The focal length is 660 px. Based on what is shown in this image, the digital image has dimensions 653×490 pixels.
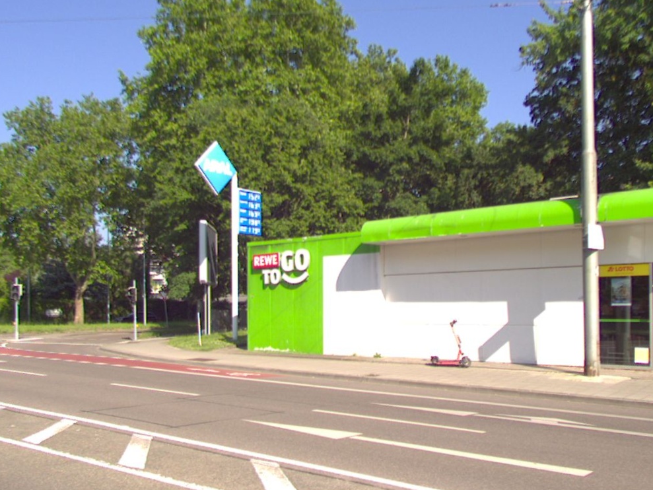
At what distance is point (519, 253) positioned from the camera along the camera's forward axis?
55.6ft

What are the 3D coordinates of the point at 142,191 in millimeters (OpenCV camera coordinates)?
(-17290, -4859, 62907)

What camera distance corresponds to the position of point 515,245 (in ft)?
55.9

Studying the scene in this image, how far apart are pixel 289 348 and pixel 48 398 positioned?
1111 cm

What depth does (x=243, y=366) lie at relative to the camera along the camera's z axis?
18.9m

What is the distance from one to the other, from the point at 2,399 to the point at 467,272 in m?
11.7

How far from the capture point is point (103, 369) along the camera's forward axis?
730 inches

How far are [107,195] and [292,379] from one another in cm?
5048

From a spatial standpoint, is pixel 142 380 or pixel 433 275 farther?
pixel 433 275

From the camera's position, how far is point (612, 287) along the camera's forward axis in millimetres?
15426

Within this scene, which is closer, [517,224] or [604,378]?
[604,378]

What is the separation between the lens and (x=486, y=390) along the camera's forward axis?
44.5 feet

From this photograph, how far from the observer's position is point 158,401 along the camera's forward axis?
10919mm

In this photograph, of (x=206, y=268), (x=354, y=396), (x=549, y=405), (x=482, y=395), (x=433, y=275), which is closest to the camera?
(x=549, y=405)

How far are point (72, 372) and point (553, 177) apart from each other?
113 feet

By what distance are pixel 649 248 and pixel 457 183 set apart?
115ft

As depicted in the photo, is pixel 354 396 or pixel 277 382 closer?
pixel 354 396

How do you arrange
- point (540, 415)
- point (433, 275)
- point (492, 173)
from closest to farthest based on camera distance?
1. point (540, 415)
2. point (433, 275)
3. point (492, 173)

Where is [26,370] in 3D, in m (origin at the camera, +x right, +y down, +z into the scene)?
(-8.25, 3.35, 17.95)

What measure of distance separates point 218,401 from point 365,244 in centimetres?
993

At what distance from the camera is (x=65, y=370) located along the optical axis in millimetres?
17987

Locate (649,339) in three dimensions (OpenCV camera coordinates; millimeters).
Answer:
(7291, 2063, 14669)

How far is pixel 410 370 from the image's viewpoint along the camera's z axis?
1657 centimetres
